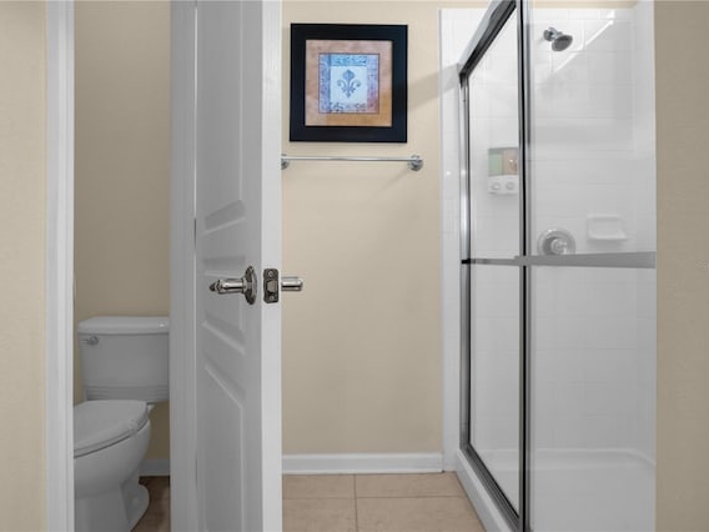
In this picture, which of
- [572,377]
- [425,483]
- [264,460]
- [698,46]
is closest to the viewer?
[698,46]

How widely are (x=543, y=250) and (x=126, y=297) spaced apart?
163cm

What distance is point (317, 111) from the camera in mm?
2131

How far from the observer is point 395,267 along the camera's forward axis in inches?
84.8

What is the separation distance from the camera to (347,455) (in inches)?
85.0

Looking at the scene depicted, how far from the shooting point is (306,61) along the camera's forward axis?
2.12m

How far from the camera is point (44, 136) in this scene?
84 cm

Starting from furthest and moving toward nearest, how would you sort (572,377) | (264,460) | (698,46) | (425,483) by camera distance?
(425,483)
(572,377)
(264,460)
(698,46)

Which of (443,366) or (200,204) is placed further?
(443,366)

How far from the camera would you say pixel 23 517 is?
0.79 m

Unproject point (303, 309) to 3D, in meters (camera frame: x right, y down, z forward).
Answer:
(-0.21, 0.18, 2.15)

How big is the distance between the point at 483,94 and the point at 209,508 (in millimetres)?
1650

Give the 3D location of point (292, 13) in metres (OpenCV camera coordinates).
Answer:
(-0.26, -1.05, 2.12)

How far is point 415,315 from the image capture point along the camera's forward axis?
216 cm

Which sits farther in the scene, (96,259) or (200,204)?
(96,259)

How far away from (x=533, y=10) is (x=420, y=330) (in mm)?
1242

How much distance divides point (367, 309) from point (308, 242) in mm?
373

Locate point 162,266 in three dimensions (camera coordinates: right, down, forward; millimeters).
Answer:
(-797, 3, 2113)

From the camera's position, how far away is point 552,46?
1.40 m

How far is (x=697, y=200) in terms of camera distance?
0.58 m

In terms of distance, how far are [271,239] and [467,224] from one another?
59.4 inches

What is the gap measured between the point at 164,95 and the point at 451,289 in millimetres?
1443
